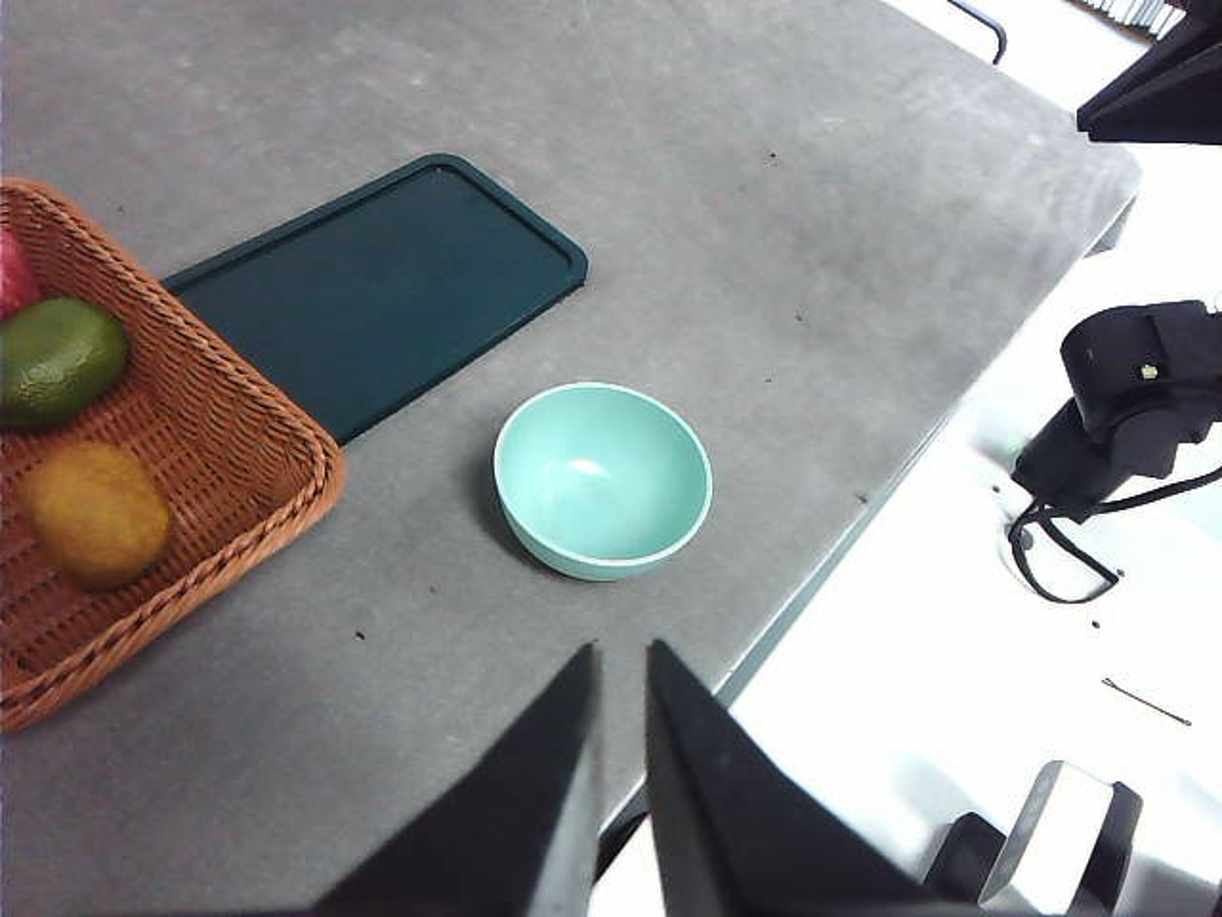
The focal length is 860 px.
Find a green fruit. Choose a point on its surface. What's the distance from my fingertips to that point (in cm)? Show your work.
Where the fingertips would meet: pixel (632, 668), depth: about 12.3 cm
Green fruit: pixel (62, 344), depth: about 43.6 cm
Ahead = object depth - fingertip depth = 43.6 - 12.3 = 31.3 cm
Right of the fingertips: about -28.3 cm
Down from the fingertips: about -8.7 cm
Total distance = sqrt(ahead^2 + right^2 + down^2) = sqrt(31.3^2 + (-28.3)^2 + (-8.7)^2) = 43.1 cm
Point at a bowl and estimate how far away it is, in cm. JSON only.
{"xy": [604, 476], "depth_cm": 50.9}
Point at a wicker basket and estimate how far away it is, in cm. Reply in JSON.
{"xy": [249, 469], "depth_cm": 45.7}
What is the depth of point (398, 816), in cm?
39.7
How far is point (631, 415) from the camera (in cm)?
50.8
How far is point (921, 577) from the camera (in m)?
0.528
